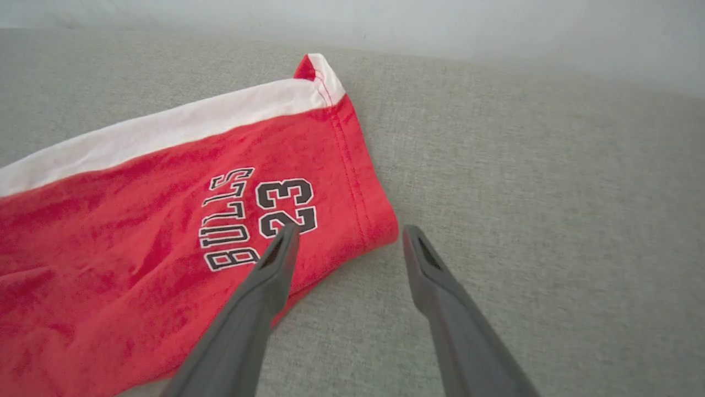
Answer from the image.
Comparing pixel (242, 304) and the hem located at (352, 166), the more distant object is the hem located at (352, 166).
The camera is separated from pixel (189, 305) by 13 cm.
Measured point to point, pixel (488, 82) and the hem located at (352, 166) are 14 cm apart.
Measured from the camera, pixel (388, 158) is 19 cm away.
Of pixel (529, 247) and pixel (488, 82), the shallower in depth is pixel (529, 247).
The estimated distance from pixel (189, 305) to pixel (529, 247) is 19 cm.
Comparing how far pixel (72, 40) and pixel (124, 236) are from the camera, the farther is pixel (72, 40).
